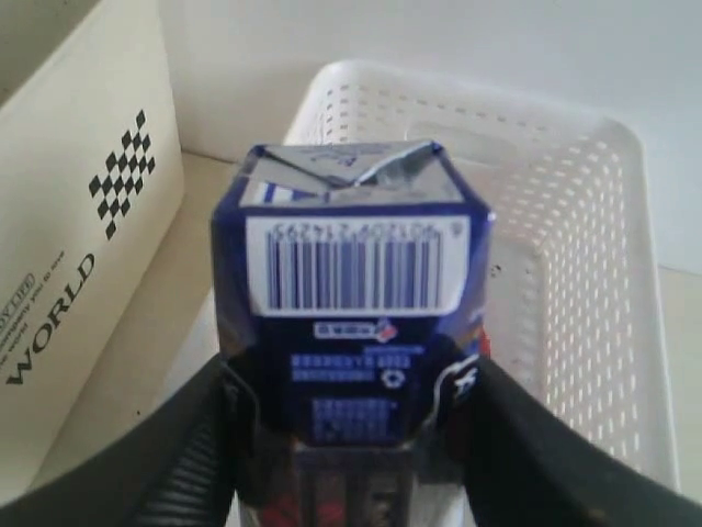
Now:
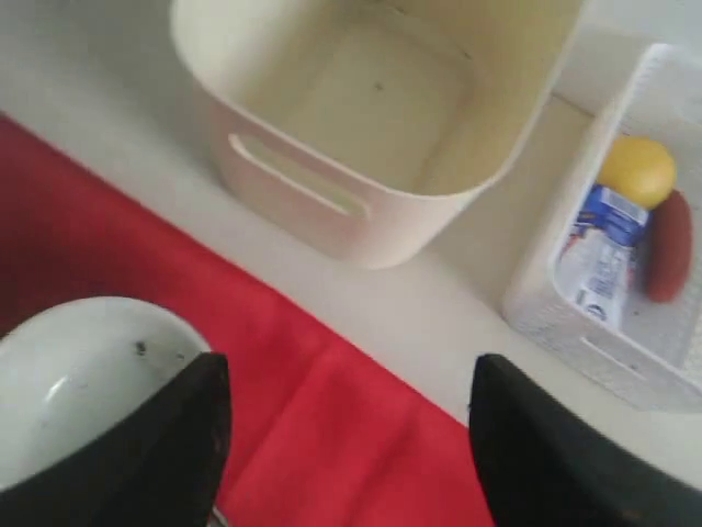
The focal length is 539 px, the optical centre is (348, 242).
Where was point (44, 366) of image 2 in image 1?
out of view
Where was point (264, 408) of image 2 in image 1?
out of view
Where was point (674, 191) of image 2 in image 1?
hidden
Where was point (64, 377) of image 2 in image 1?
out of view
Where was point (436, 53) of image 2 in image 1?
hidden
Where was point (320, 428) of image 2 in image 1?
out of view
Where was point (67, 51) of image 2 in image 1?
out of view
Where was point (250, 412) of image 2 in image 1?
out of view
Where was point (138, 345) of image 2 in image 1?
out of view
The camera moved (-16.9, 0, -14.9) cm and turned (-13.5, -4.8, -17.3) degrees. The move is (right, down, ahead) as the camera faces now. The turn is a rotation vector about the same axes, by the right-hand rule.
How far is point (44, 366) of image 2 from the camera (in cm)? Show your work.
In image 1: out of view, so can't triangulate
Depth by eye ≈ 29.7 cm
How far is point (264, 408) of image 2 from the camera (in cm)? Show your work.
In image 1: out of view, so can't triangulate
Depth by eye ≈ 32.9 cm
